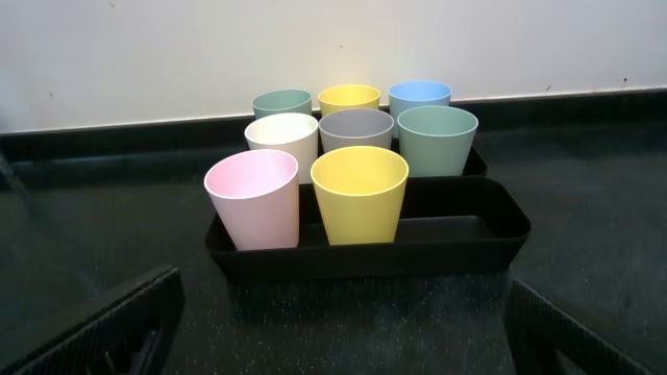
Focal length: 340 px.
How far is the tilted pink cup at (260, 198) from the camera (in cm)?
26.9
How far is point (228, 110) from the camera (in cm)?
53.2
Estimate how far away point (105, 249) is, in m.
0.35
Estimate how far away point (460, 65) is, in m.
0.49
